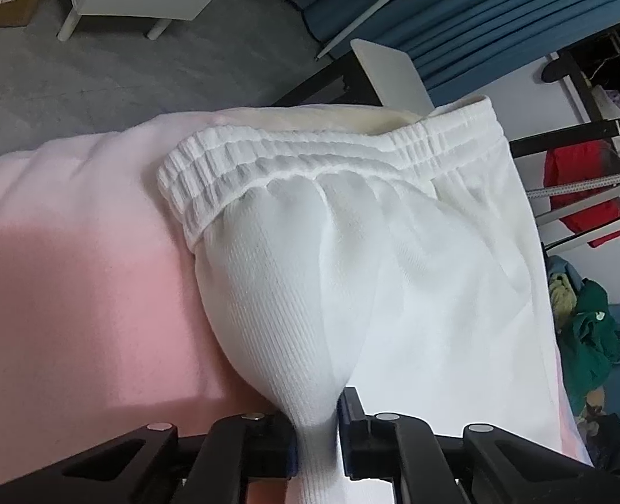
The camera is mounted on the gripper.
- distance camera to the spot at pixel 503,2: 1.369 meters
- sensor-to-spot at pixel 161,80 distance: 1.103 meters
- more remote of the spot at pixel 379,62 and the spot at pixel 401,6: the spot at pixel 401,6
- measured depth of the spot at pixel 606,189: 1.108 meters
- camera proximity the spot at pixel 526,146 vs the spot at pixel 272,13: the spot at pixel 526,146
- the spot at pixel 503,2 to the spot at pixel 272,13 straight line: 0.948 meters
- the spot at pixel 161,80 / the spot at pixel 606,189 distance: 1.369 meters
